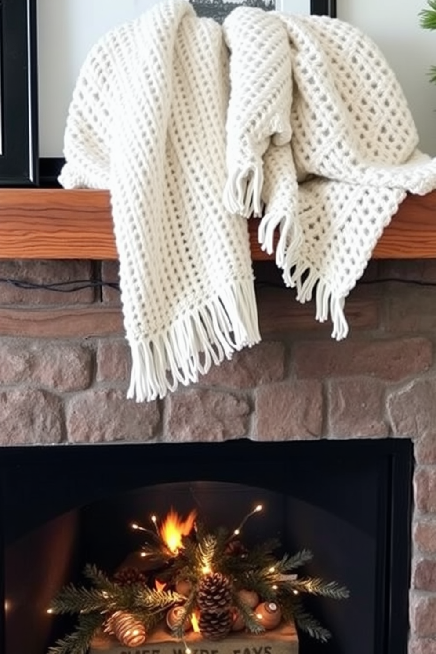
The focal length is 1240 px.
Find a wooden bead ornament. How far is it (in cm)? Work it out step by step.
Position in the image: (127, 629)
Opposite edges: (110, 616), (143, 642)
Size in pixels = sqrt((143 - 110)**2 + (642 - 616)**2) = 42 px
Actual size ~ 9.4 cm
Distance = focal length * actual size / size in pixels = 1240 * 9.4 / 42 = 277.5 cm
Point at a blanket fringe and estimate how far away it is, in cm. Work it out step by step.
Position in the image: (194, 343)
Opposite edges: (127, 392), (254, 301)
Size in pixels = sqrt((254 - 127)**2 + (392 - 301)**2) = 156 px
Actual size ~ 28.5 cm
Distance = focal length * actual size / size in pixels = 1240 * 28.5 / 156 = 226.5 cm
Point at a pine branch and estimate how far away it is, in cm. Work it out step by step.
Position in the image: (80, 600)
Opposite edges: (52, 601), (111, 599)
Size in pixels = sqrt((111 - 52)**2 + (601 - 599)**2) = 59 px
Actual size ~ 13.2 cm
Distance = focal length * actual size / size in pixels = 1240 * 13.2 / 59 = 277.4 cm
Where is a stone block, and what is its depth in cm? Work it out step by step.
Position in the image: (363, 358)
Opposite edges: (294, 360), (431, 357)
Size in pixels = sqrt((431 - 294)**2 + (360 - 357)**2) = 137 px
Actual size ~ 27.9 cm
Distance = focal length * actual size / size in pixels = 1240 * 27.9 / 137 = 252.5 cm
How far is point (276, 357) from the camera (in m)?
2.502
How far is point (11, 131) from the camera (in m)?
2.480
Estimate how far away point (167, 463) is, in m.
2.564
